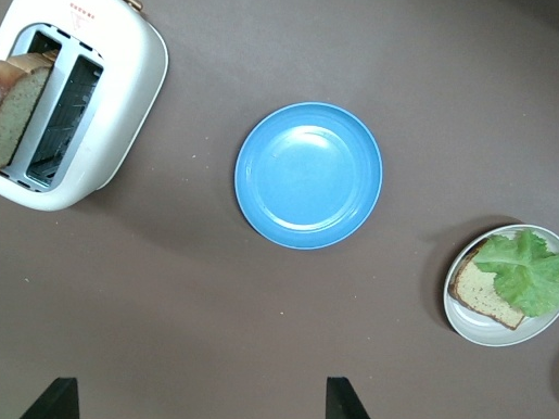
If the next step is grabbing the toaster, which way, right or left in the camera image, should the gripper head?
Options: left | right
-> left
Which thirds line could the toaster reach without crossing the centre of the frame: left or right?
Options: right | left
-> left
